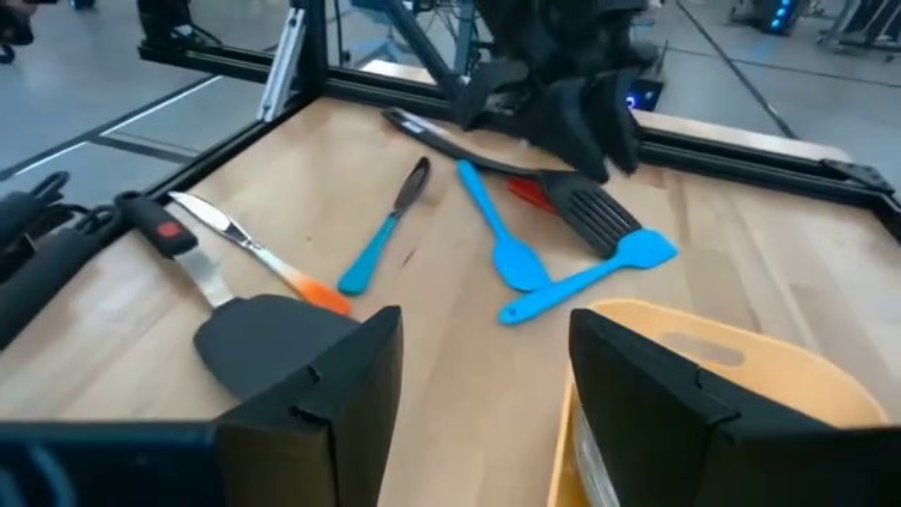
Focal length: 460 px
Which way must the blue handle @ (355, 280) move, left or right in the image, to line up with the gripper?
Right.

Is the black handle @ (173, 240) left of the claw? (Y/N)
Y.

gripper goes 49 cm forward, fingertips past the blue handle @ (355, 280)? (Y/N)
Y.

